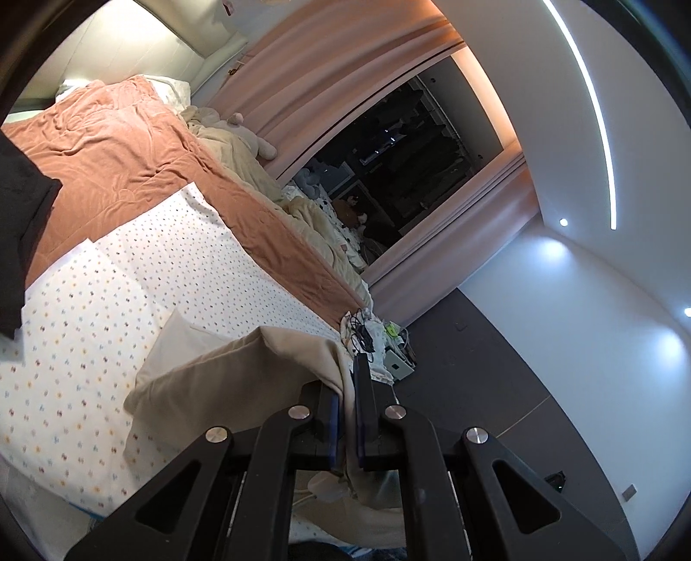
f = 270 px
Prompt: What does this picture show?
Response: A gripper is holding a beige cloth over a bed in a bedroom with pink curtains and ceiling lights.

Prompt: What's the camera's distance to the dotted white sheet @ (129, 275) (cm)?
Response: 37.8

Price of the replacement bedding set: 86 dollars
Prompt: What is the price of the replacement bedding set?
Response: 86 dollars

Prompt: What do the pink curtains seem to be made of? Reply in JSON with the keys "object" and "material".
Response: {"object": "pink curtains", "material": "fabric"}

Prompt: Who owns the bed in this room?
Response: The photo can't tell me who owns it.

